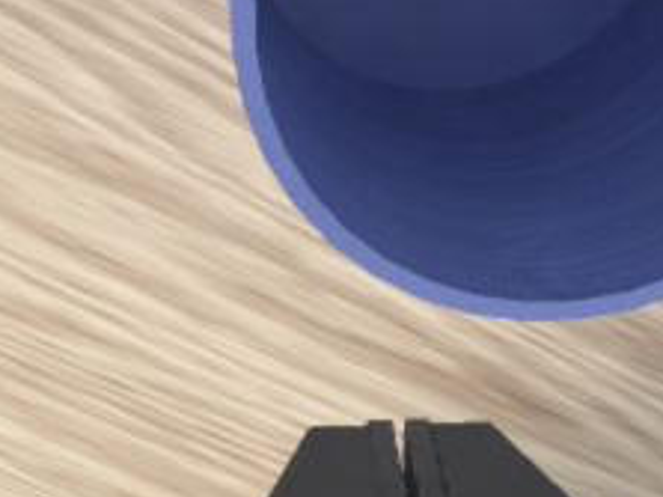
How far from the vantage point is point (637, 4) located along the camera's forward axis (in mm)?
269

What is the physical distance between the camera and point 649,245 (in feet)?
0.681

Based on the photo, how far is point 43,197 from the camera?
28.5 cm

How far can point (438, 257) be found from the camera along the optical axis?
0.671 feet

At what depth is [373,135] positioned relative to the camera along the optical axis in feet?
0.795
